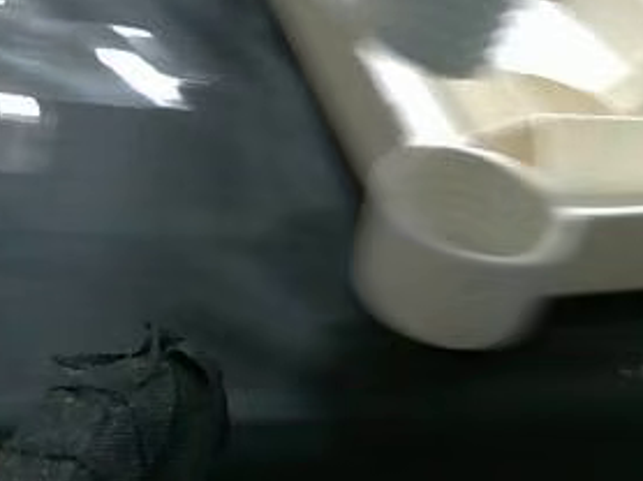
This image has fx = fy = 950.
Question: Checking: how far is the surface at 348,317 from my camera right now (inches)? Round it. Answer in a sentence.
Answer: The range from the camera to the surface at 348,317 is 11 in.

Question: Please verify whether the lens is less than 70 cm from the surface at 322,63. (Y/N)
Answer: Y

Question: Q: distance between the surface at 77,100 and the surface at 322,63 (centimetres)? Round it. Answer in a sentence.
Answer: The 3D distance between the surface at 77,100 and the surface at 322,63 comes to 9 cm.

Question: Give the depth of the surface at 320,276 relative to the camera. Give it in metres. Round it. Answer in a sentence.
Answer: The surface at 320,276 lies at roughly 0.28 m from the camera.

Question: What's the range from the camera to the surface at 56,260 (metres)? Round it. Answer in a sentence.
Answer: The camera sees the surface at 56,260 at a depth of 0.27 m.

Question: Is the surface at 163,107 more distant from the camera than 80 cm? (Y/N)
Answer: N

